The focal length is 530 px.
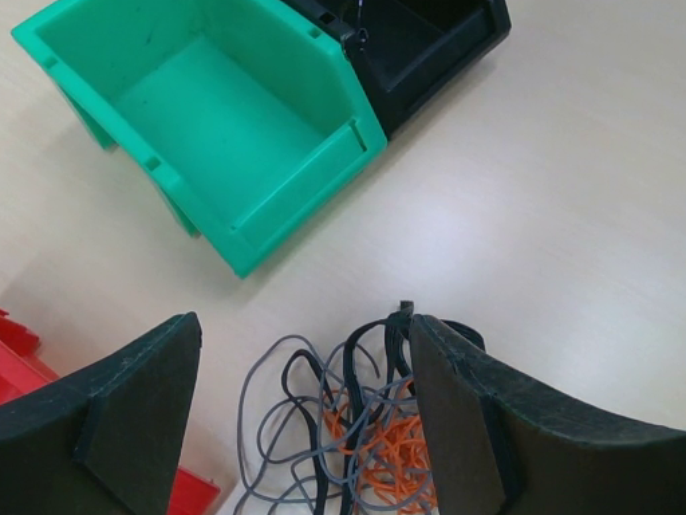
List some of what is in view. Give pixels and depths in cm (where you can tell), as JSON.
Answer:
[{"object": "black bin", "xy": [428, 6], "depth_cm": 37.3}, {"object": "cables", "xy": [354, 452]}, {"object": "green bin", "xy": [228, 113], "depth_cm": 35.5}]

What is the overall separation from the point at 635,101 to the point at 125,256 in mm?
353

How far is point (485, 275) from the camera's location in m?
0.32

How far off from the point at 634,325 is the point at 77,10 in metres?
0.37

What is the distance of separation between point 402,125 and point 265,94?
10.2 cm

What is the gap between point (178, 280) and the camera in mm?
315

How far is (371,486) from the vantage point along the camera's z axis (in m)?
0.27

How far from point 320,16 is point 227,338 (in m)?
0.19

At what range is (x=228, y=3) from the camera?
1.040 feet

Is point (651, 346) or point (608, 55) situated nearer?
point (651, 346)

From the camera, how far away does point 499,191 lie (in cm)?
33.7

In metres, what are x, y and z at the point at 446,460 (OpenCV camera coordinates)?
(0.021, 0.042, 0.107)

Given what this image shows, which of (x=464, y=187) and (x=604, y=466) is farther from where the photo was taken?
(x=464, y=187)

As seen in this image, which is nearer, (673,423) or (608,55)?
(673,423)

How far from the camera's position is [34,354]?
29.8 cm

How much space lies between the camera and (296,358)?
0.979 ft

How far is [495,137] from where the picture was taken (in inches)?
13.83

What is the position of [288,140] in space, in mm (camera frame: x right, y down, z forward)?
(-36, -77, 347)
